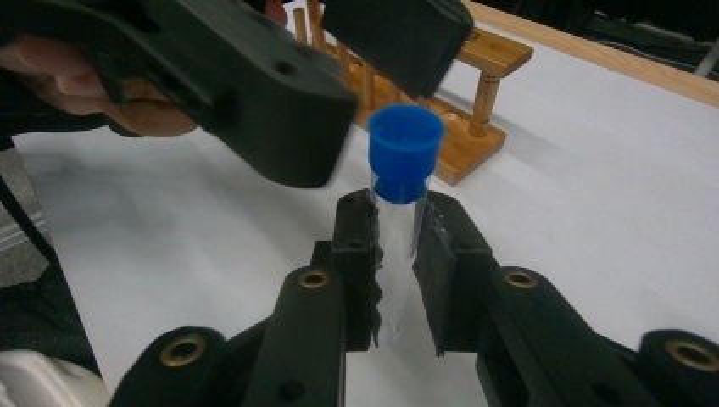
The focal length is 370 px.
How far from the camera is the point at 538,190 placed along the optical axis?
27.5 centimetres

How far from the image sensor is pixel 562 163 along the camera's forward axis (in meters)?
0.293

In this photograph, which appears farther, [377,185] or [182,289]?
[182,289]

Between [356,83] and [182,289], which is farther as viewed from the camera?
[356,83]

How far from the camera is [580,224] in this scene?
25.3cm

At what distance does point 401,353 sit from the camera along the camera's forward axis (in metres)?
0.198

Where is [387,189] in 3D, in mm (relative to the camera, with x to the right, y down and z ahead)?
(5, -3, 71)

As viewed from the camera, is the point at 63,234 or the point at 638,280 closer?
the point at 638,280

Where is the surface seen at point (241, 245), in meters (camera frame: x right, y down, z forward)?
(-0.079, 0.028, 0.249)

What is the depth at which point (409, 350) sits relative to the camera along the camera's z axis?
0.654 feet

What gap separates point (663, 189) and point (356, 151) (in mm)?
234

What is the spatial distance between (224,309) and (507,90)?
32.3 centimetres

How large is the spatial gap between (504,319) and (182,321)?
203mm

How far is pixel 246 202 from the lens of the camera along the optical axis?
10.81 inches

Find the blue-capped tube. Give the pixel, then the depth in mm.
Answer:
(401, 211), 75 mm

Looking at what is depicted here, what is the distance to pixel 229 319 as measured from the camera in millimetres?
214

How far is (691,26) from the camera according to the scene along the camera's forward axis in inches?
65.26

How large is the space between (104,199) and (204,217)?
86mm
